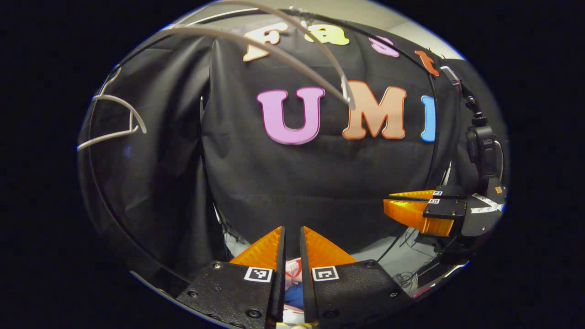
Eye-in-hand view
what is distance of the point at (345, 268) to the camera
Estimated at 5.1cm.
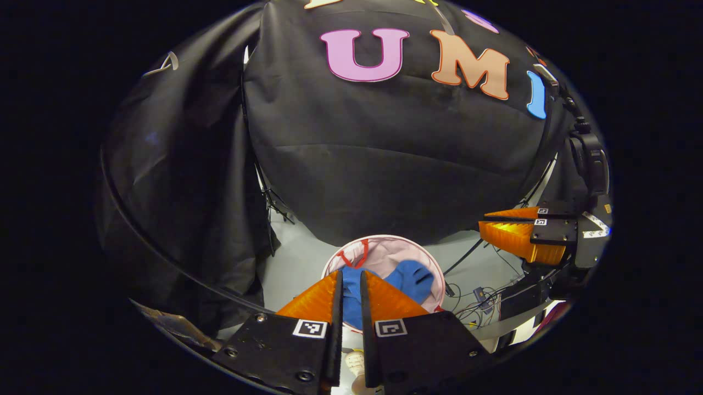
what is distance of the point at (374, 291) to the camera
Estimated at 9.2cm.
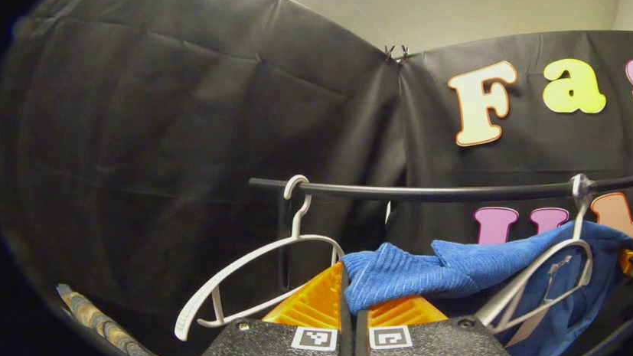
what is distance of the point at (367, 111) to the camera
Estimated at 98.3cm.
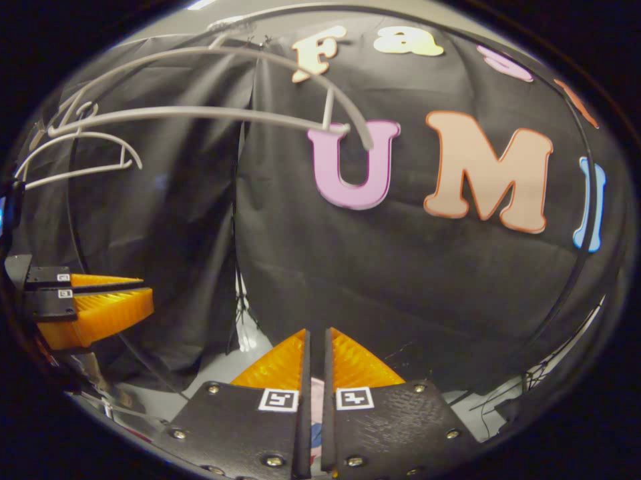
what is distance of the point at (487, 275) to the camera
Estimated at 40.4cm.
